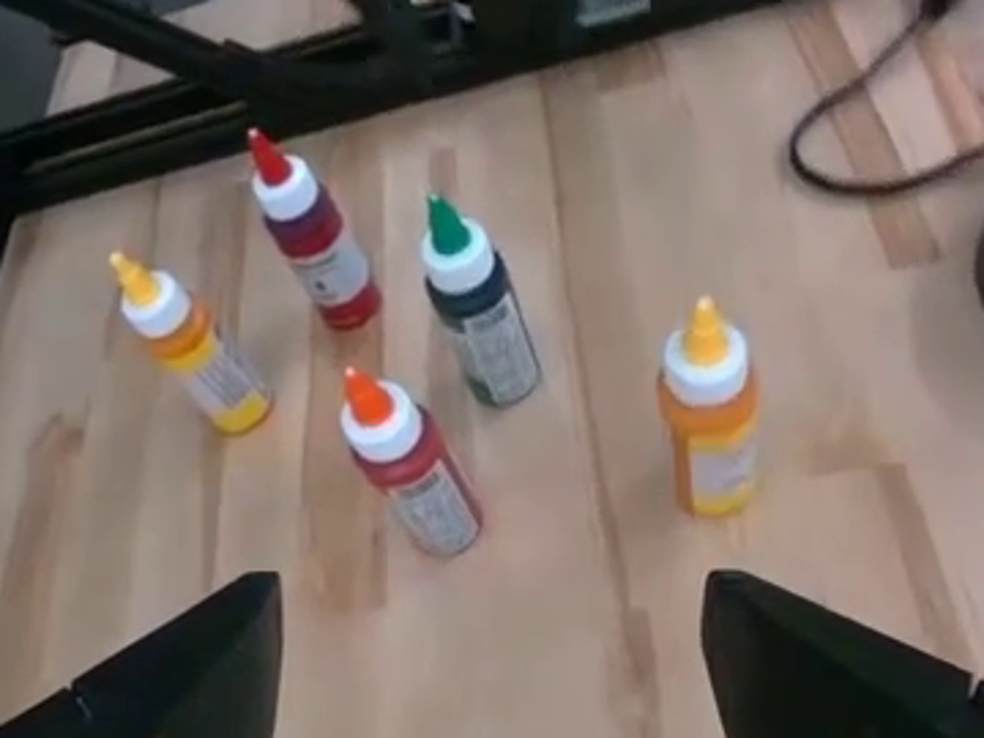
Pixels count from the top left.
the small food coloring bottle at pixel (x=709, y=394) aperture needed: 0.032 metres
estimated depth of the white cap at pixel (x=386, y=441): 0.323 metres
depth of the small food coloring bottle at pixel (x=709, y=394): 0.298 metres
